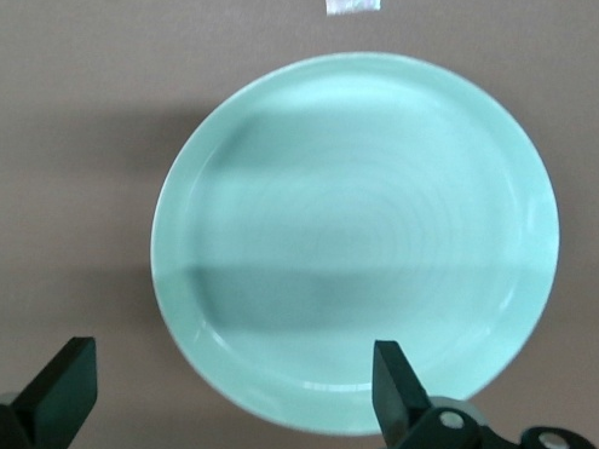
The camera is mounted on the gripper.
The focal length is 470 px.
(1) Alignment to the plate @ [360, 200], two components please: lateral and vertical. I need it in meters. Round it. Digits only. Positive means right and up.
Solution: (0.06, 0.04)
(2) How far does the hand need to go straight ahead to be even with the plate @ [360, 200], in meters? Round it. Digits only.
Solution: 0.06
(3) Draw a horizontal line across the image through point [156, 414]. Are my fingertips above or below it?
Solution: above
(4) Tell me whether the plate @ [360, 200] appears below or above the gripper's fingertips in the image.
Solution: above
